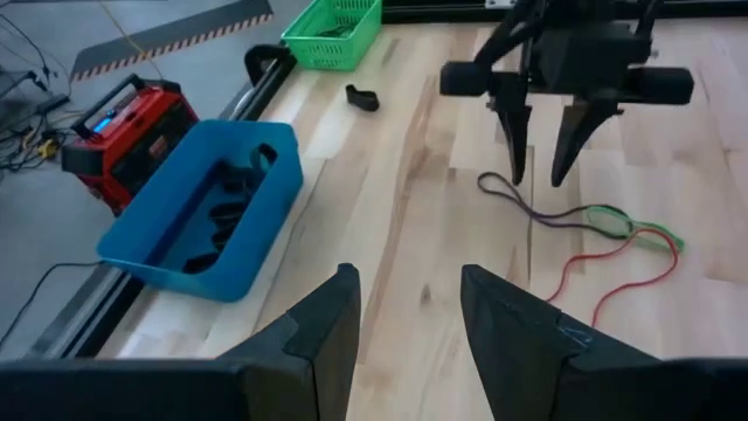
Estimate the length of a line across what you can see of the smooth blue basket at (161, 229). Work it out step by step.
Real size ≈ 13.9 cm
Edge pixels: (156, 172), (276, 234)
Size in the image = √((276 - 156)² + (234 - 172)²) = 135 px
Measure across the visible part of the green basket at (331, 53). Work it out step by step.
Real size ≈ 14.0 cm
Edge pixels: (283, 35), (375, 35)
Size in the image = 375 - 283 = 92 px
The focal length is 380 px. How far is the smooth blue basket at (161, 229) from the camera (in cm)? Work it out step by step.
Depth = focal length · real size / size in the image = 380 · 13.9 / 135 = 39.1 cm
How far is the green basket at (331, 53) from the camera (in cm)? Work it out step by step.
Depth = focal length · real size / size in the image = 380 · 14.0 / 92 = 57.8 cm
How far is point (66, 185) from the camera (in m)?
1.875
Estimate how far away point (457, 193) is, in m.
0.388
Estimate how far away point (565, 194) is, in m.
0.367
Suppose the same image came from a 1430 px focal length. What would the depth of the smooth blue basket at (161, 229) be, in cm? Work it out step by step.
Depth = focal length · real size / size in the image = 1430 · 13.9 / 135 = 147.2 cm
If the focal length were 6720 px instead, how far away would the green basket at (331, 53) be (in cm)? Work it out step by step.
Depth = focal length · real size / size in the image = 6720 · 14.0 / 92 = 1022.6 cm
